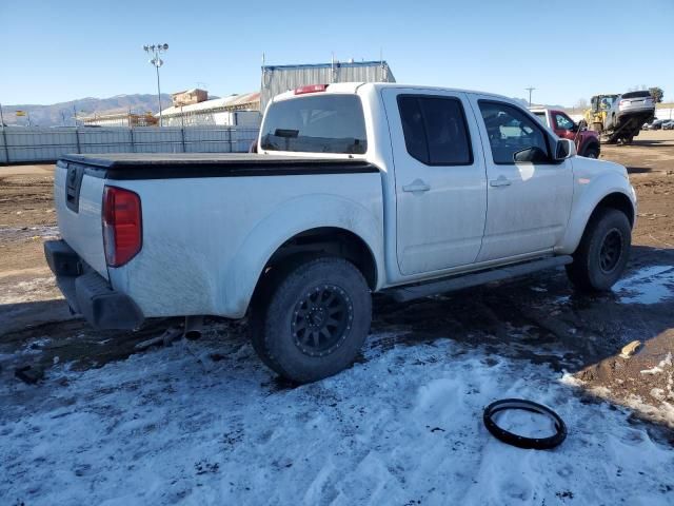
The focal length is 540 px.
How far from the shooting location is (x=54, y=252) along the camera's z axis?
3758 millimetres

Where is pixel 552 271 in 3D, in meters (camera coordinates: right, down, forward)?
(2.68, 0.23, 6.76)

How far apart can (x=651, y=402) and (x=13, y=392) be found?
4091mm

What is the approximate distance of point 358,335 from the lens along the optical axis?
12.4 ft

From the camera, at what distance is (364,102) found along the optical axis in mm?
3969

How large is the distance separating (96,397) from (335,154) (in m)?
2.39

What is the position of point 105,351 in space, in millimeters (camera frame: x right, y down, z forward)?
(-1783, 759, 4188)

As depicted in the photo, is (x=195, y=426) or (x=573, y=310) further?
(x=573, y=310)

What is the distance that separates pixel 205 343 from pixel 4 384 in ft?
4.54

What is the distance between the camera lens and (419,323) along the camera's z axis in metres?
4.84

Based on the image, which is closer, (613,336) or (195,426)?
(195,426)

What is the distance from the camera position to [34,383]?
3.65m

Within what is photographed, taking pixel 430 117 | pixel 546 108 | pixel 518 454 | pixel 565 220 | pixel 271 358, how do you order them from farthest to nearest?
pixel 546 108 → pixel 565 220 → pixel 430 117 → pixel 271 358 → pixel 518 454

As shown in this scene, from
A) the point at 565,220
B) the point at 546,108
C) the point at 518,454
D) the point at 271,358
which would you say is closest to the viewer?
the point at 518,454

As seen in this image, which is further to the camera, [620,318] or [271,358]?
[620,318]

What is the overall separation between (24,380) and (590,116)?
1440 inches

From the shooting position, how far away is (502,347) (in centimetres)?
429

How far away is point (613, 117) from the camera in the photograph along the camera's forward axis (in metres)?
31.4

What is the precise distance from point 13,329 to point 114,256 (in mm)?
2419

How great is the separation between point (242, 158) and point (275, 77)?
29.3 meters

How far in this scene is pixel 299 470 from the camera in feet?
8.91

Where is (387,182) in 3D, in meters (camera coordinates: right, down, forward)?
(0.35, -0.49, 3.80)

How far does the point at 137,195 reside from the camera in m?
2.82
